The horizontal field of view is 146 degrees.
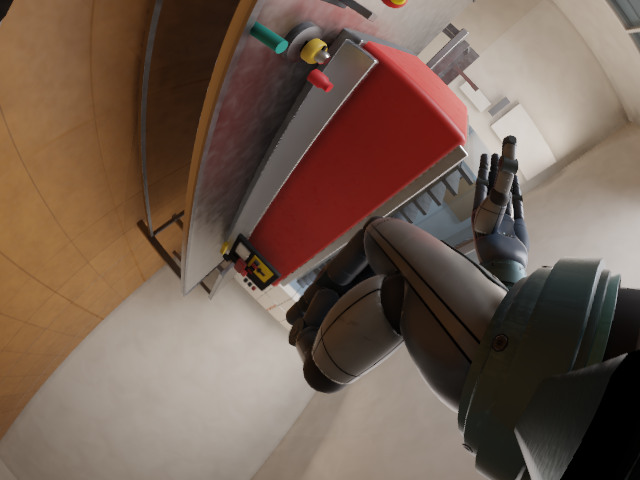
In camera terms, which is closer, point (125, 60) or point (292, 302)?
point (125, 60)

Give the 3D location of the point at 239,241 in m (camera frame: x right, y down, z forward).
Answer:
(-0.489, 0.009, 1.469)

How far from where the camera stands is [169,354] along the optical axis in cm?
289.7

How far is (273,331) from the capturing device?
3893 mm

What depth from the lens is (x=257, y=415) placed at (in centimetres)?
311.8

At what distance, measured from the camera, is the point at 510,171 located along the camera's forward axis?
18.4 cm

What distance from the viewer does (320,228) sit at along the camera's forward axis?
45.38 inches

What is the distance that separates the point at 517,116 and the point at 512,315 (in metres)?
4.242

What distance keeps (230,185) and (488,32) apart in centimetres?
404.8

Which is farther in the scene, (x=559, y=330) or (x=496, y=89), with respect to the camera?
(x=496, y=89)

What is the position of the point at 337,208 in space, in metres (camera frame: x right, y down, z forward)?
(0.072, -0.130, 1.028)

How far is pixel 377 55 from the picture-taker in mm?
589

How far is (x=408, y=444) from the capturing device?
1.693 m

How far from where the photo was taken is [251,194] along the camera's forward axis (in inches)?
46.80

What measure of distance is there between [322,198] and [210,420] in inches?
143.91

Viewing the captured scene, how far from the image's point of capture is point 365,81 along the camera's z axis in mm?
658

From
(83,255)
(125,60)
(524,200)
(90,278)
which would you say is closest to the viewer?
(125,60)

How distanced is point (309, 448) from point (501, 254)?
11.919 ft

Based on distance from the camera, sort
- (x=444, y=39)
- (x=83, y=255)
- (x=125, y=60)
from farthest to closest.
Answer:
(x=444, y=39)
(x=83, y=255)
(x=125, y=60)

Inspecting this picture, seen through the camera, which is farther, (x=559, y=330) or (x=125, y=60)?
(x=125, y=60)

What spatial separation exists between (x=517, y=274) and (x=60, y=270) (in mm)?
2485

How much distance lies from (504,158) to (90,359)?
4.331m

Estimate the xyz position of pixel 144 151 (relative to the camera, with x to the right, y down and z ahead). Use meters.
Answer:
(-0.984, -0.496, 1.103)
